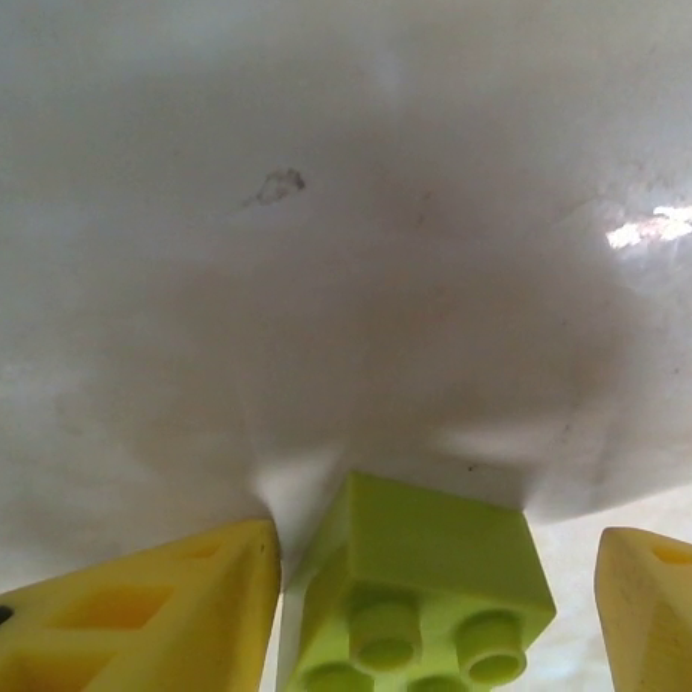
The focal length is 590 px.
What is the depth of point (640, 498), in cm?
10.1
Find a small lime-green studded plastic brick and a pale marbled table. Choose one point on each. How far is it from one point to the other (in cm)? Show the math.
Small lime-green studded plastic brick: pixel (415, 536), depth ≈ 8.4 cm
Pale marbled table: pixel (415, 202), depth ≈ 6.8 cm
Gap across the image ≈ 4.4 cm
Depth gap = 8.4 - 6.8 = 1.6 cm
Total distance = √(gap across the image² + depth gap²) = √(4.4² + 1.6²) = 4.7 cm
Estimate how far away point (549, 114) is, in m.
0.07
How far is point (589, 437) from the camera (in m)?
0.09
